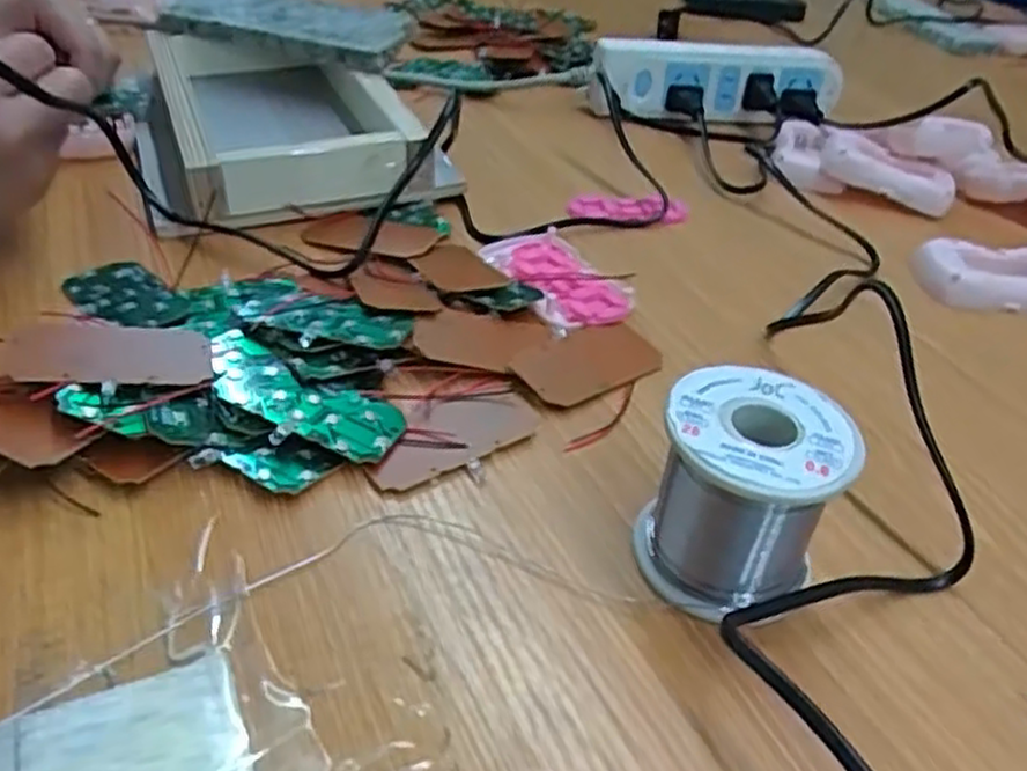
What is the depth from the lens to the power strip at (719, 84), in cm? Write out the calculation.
Edges: (593, 64), (842, 76)
Actual span across the line of sight ~ 19.2 cm
Span in the image = sqrt((842 - 593)**2 + (76 - 64)**2) = 249 px
Focal length ~ 850 px
Distance from the camera = focal length * actual span / span in the image = 850 * 19.2 / 249 = 65.5 cm
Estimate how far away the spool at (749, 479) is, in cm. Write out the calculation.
Edges: (793, 377), (679, 609)
Actual span across the line of sight ~ 8.9 cm
Span in the image = sqrt((793 - 679)**2 + (609 - 377)**2) = 258 px
Distance from the camera = focal length * actual span / span in the image = 850 * 8.9 / 258 = 29.3 cm
